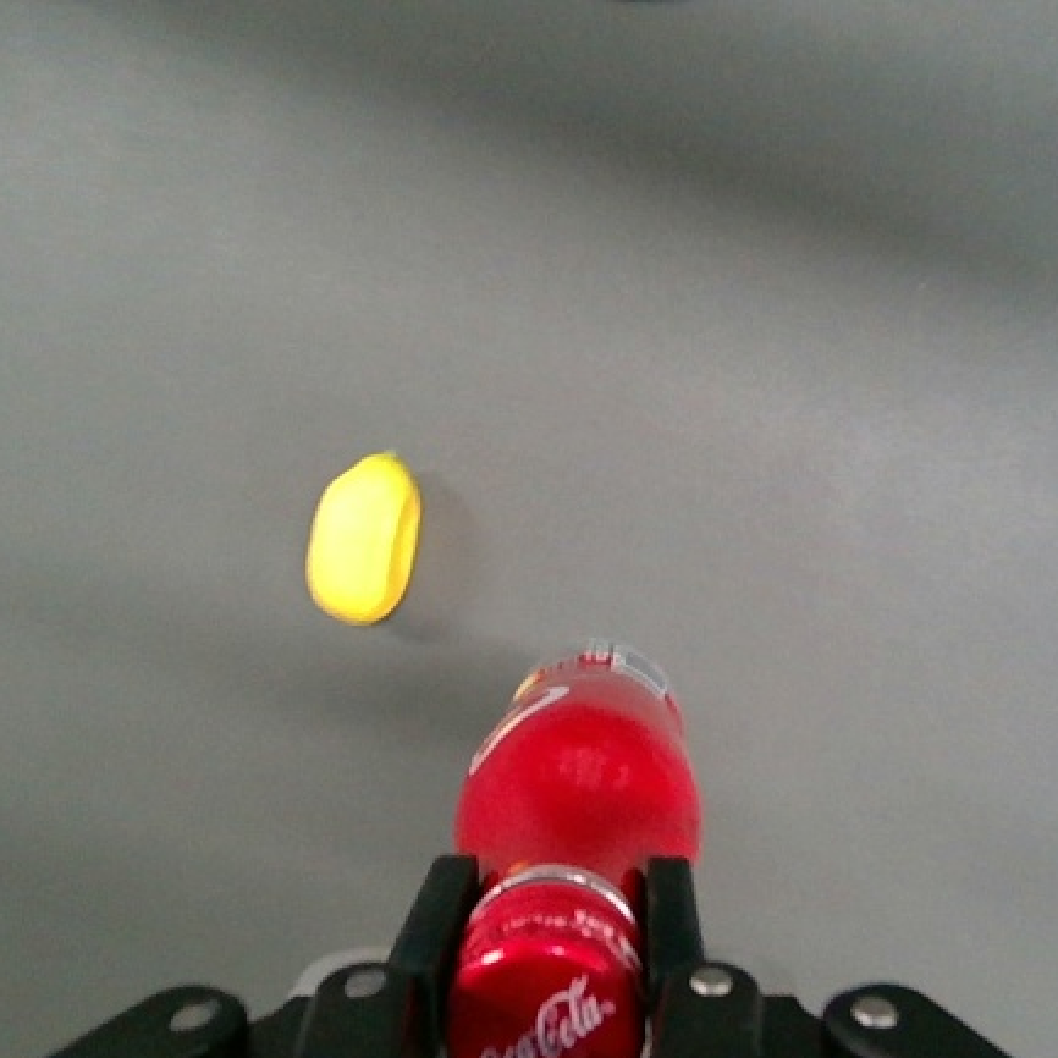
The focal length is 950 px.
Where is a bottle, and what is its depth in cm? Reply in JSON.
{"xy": [577, 792], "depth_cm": 16.1}
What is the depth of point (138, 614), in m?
0.519
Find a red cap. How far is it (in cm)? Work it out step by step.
Pixel: (543, 1000)
Edge pixels: (453, 994), (641, 994)
Size in pixels = 641 - 453 = 188 px
Real size ~ 2.3 cm
Distance from the camera = focal length * real size / size in pixels = 950 * 2.3 / 188 = 11.6 cm
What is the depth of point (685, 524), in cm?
49.5
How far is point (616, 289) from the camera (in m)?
0.486
